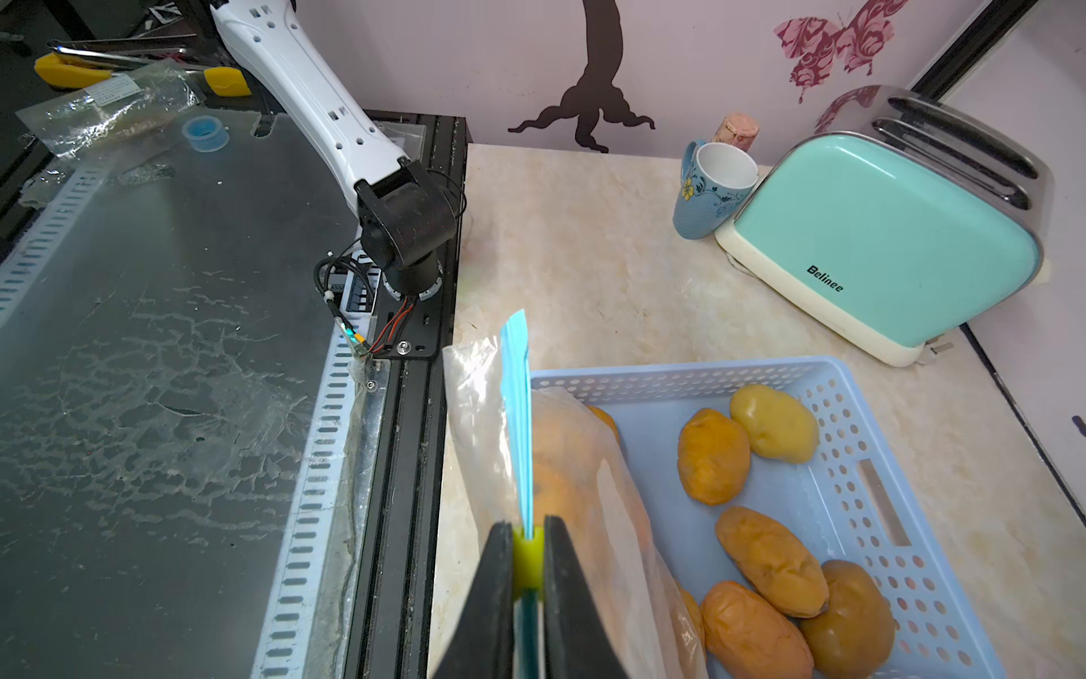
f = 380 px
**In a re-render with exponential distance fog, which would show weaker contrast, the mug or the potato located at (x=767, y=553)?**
the mug

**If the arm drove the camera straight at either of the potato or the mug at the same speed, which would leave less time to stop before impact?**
the potato

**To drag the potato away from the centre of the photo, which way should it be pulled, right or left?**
right

